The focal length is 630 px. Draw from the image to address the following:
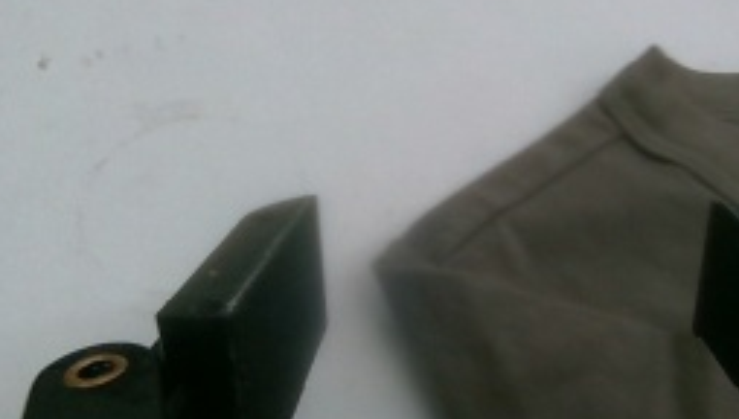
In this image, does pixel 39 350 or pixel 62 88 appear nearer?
pixel 39 350

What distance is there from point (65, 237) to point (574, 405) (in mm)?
114

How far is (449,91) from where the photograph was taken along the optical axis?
17.1 centimetres

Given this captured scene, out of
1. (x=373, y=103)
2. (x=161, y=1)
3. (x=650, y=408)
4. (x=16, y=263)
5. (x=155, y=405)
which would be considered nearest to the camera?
(x=155, y=405)

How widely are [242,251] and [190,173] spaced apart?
7.6cm

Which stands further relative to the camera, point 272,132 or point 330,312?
point 272,132

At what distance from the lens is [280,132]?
163 mm

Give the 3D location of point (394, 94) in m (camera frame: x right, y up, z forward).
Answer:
(0.007, 0.031, 0.170)

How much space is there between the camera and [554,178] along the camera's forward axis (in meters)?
0.149

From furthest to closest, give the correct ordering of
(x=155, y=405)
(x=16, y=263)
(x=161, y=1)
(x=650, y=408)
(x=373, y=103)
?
(x=161, y=1) > (x=373, y=103) > (x=16, y=263) > (x=650, y=408) > (x=155, y=405)

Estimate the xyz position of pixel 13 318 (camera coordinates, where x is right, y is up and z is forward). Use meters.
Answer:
(-0.071, -0.022, 0.136)

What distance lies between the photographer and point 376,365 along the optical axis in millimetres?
128

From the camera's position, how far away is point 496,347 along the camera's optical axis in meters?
0.129

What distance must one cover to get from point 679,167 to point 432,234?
0.211ft

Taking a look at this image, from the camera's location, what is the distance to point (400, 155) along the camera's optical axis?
6.23 inches

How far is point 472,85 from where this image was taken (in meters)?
0.172

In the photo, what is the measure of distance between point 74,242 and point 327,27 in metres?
0.088

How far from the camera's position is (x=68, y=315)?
136 mm

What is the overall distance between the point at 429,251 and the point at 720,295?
65mm

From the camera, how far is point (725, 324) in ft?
0.288

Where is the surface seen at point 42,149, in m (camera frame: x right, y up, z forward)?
(-0.077, 0.014, 0.160)

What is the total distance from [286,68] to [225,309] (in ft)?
0.379

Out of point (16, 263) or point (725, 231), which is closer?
point (725, 231)
